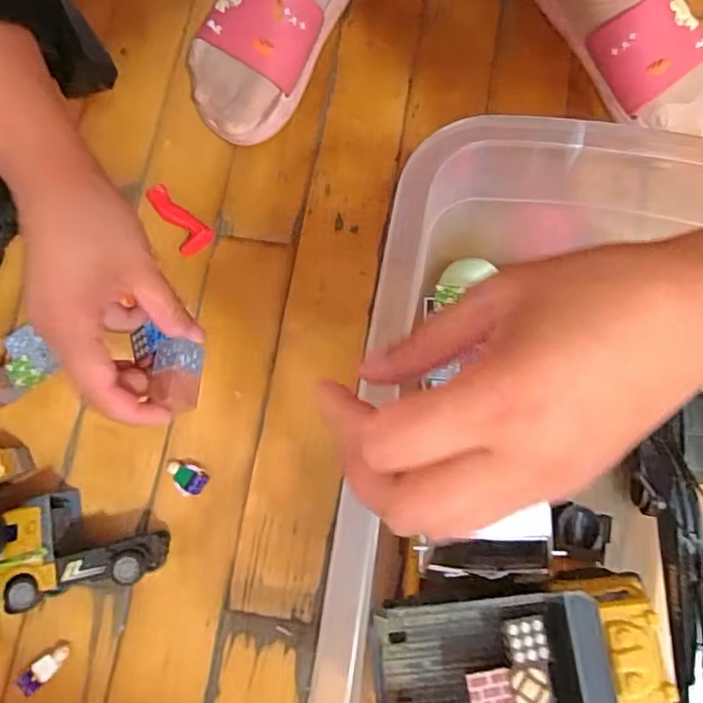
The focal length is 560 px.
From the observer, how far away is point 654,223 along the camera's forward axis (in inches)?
13.95

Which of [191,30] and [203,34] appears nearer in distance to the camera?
[203,34]

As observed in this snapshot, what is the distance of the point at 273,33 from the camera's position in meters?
0.47

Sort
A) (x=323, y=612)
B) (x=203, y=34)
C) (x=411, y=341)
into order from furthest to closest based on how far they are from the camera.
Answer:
(x=203, y=34) → (x=323, y=612) → (x=411, y=341)

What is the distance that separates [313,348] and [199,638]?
237 mm

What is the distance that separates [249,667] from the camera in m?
0.45

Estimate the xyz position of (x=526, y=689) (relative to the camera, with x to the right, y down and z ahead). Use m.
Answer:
(0.086, 0.163, 0.278)

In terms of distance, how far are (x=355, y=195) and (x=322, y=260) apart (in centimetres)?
6.7

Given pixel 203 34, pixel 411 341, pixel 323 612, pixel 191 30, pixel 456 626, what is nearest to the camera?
pixel 411 341

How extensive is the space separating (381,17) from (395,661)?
0.53 meters

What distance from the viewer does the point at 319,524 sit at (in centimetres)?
45.8

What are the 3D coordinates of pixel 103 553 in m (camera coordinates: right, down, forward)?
(-0.175, 0.142, 0.424)

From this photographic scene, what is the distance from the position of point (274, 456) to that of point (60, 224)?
0.25 metres

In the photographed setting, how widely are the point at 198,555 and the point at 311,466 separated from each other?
0.11 metres

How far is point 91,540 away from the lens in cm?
46.3

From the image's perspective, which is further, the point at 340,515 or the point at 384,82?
the point at 384,82

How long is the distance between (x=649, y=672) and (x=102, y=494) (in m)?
0.40

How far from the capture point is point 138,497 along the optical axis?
46.9cm

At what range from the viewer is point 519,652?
0.28m

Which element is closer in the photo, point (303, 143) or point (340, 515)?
point (340, 515)

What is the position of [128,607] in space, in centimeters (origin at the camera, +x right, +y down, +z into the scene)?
(-17.0, 19.5, 45.8)

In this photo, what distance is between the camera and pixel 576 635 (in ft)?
0.88

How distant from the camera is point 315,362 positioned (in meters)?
0.48
